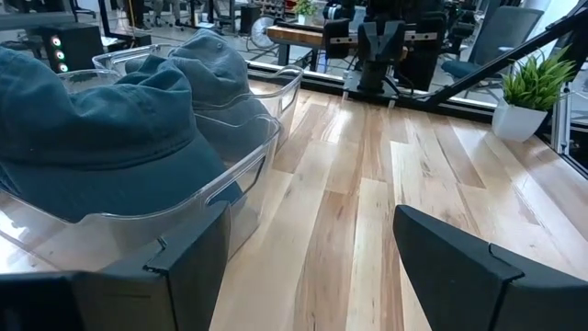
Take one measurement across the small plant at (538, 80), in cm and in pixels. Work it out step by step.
Actual size ≈ 10.5 cm
Opposite edges: (533, 57), (545, 110)
Size in the image = √((545 − 533)² + (110 − 57)²) = 54 px
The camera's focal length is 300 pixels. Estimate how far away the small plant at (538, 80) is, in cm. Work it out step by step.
Depth = focal length × actual size / size in the image = 300 × 10.5 / 54 = 58.3 cm
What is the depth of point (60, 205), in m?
0.193
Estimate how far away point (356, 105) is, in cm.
67.6
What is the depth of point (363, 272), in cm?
27.3
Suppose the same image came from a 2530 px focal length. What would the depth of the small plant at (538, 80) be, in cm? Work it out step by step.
Depth = focal length × actual size / size in the image = 2530 × 10.5 / 54 = 491.9 cm
